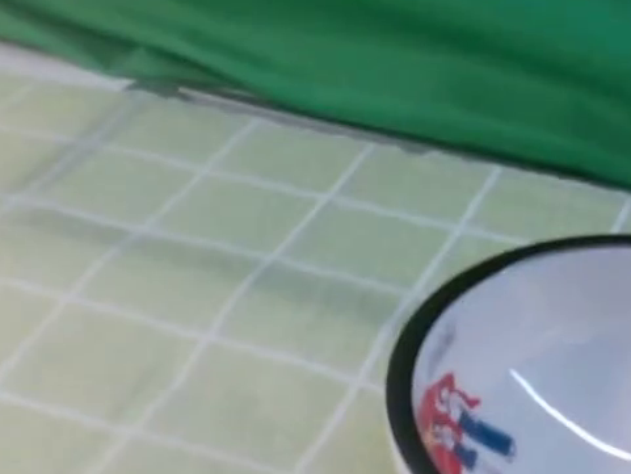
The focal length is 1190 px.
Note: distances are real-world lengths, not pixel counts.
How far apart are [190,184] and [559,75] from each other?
13.2 cm

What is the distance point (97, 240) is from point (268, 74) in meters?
0.103

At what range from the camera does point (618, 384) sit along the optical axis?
283 mm

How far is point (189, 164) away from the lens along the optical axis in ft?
1.416

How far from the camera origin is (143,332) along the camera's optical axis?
35.7cm

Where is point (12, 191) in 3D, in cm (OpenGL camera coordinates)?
(-10.2, 1.6, -42.4)

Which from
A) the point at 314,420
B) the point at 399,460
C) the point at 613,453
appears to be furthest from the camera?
the point at 314,420

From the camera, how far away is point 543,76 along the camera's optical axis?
40.3 centimetres

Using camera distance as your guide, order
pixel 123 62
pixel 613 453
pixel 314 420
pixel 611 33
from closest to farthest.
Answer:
pixel 613 453 → pixel 314 420 → pixel 611 33 → pixel 123 62

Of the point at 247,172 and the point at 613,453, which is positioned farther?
the point at 247,172

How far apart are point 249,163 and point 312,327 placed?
95mm

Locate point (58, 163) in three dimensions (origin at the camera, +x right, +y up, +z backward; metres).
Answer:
(-0.090, 0.026, -0.437)

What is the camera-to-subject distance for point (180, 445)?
318 millimetres

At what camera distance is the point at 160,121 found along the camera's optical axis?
1.503 feet

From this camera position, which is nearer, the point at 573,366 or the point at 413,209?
the point at 573,366

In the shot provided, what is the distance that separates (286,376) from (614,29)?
6.31 inches

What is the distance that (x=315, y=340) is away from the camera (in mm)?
348

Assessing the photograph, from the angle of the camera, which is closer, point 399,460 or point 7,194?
point 399,460

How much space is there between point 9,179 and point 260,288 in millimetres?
113

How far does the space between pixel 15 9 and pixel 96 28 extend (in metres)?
0.042

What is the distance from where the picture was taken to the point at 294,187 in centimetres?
41.5

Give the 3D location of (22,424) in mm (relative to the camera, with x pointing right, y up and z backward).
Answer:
(-77, -50, -330)

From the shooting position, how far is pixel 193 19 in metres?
0.472
